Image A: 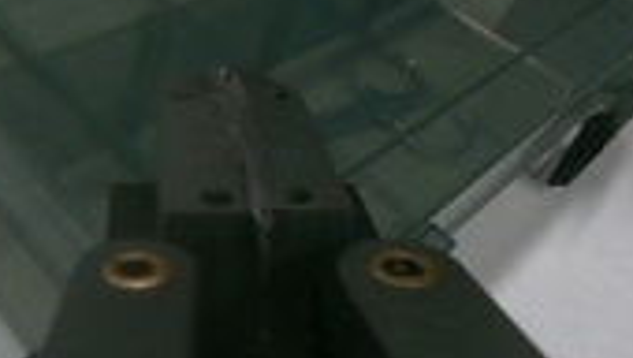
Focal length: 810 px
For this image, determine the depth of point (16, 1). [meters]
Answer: Approximately 0.206 m.
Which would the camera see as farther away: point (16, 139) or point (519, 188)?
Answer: That would be point (519, 188).
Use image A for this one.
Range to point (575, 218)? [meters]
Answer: The depth is 0.230 m.
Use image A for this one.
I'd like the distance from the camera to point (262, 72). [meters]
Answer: The depth is 0.216 m.
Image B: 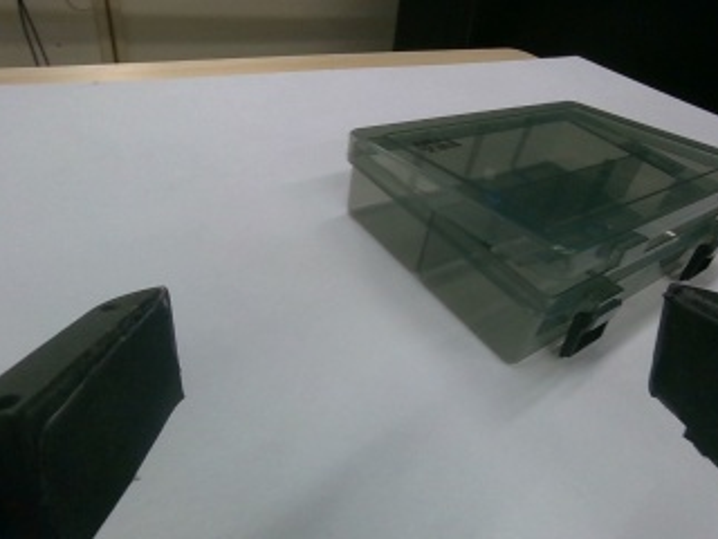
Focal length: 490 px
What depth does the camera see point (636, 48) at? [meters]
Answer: Its depth is about 1.030 m.
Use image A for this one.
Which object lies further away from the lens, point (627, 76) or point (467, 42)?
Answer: My answer is point (467, 42).
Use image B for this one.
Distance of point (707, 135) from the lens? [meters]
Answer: It's about 0.477 m away.
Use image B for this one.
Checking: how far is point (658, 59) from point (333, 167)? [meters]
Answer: Just about 1.002 m.
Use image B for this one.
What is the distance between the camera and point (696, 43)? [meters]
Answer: Depth: 0.924 m.
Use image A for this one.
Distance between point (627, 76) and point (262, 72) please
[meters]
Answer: About 0.088 m.
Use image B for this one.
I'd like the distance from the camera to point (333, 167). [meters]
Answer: Its depth is about 0.314 m.
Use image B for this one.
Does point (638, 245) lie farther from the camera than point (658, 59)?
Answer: No
